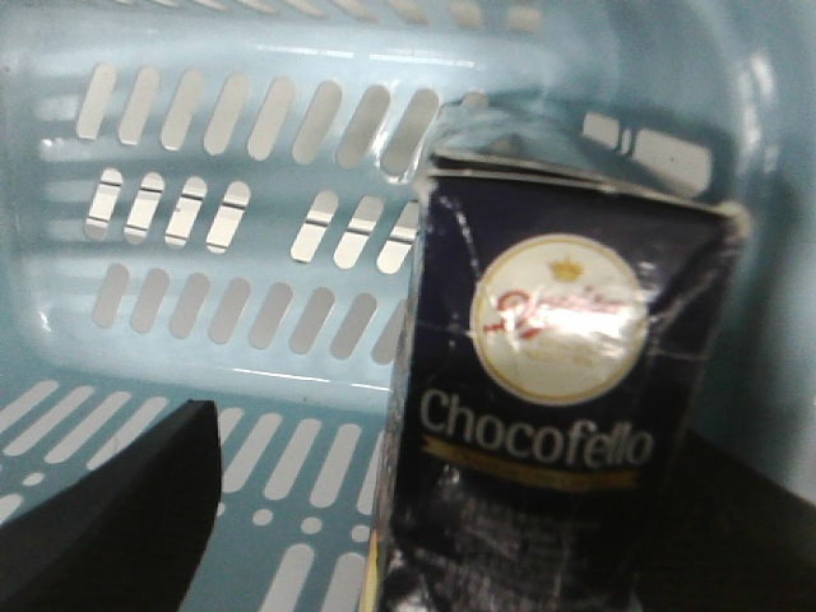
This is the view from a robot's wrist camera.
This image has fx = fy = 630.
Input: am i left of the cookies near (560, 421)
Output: yes
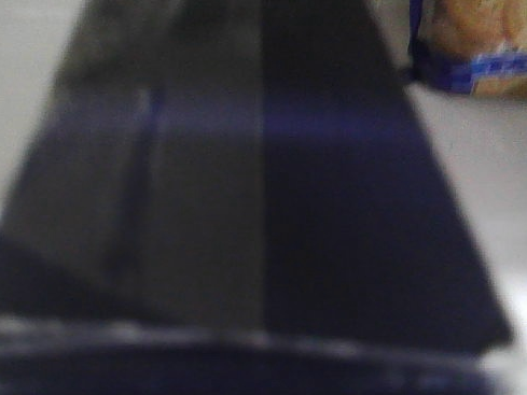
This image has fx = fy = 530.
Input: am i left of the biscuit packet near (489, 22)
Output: yes
